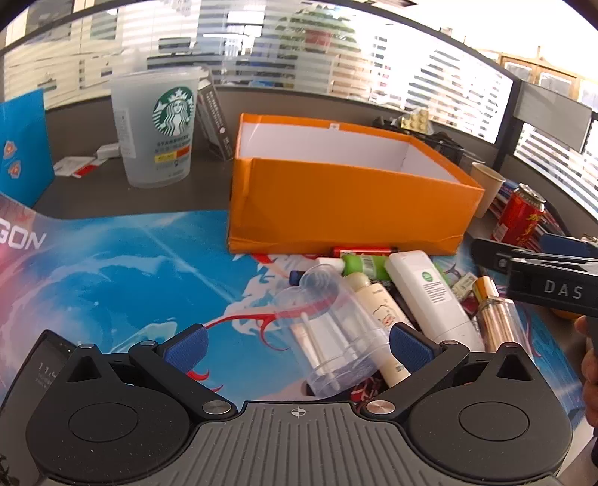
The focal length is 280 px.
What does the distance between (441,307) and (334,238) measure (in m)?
0.127

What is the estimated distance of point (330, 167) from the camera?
0.768ft

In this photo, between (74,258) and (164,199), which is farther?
(164,199)

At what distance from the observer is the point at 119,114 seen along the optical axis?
290 mm

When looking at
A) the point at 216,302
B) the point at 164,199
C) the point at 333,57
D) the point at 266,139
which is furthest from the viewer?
the point at 333,57

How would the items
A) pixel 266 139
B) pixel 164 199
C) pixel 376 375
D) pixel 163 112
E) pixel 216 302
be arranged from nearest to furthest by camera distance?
pixel 376 375
pixel 216 302
pixel 163 112
pixel 164 199
pixel 266 139

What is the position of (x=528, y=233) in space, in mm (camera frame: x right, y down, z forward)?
(367, -40, 336)

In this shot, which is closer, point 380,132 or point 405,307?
point 405,307

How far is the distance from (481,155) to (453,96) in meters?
0.190

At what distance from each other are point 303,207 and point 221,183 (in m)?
0.201

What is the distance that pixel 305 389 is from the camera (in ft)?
0.603

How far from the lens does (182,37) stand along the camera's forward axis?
1.205 ft

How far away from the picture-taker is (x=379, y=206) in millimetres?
266

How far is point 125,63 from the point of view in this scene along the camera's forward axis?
37.0 cm

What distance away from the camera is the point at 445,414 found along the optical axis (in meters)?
0.052

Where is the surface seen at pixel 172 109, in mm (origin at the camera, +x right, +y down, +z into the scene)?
(-173, -201, 311)

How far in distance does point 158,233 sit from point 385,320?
0.837 ft

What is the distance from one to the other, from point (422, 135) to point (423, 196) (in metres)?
0.342

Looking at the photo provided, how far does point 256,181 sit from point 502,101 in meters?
0.721

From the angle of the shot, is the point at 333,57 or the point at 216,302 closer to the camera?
the point at 216,302

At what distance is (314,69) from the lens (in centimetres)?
45.3

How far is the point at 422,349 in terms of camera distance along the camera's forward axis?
102mm

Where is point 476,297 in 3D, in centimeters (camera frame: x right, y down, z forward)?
(19.5, 4.3, 26.2)
